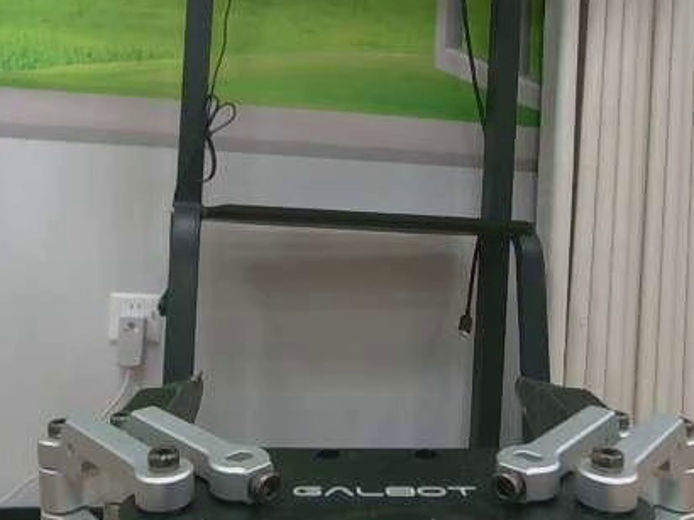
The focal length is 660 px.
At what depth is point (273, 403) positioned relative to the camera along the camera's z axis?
1.185 metres

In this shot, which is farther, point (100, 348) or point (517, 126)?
point (517, 126)

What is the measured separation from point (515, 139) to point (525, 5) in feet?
0.944

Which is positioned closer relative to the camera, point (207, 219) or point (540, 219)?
point (207, 219)

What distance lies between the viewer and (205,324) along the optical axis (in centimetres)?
115.6

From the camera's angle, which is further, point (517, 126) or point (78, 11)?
point (517, 126)

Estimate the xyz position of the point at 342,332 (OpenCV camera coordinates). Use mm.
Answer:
(-9, 131, 1203)

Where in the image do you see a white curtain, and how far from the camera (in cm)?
(642, 166), 114.4 cm

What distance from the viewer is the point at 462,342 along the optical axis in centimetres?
124.6

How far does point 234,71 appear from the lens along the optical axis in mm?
1141

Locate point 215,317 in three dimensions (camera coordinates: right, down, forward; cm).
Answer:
(-23.0, 10.1, 115.9)

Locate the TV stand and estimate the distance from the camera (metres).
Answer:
(354,217), 0.898 metres

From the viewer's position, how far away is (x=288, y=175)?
116.8 cm

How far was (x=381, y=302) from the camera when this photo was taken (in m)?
1.213

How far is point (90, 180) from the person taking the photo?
1.106 metres

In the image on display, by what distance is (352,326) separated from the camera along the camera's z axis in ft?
3.954

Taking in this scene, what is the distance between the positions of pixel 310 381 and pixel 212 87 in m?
0.548

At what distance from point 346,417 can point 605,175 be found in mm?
620

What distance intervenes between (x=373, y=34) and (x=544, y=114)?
339mm
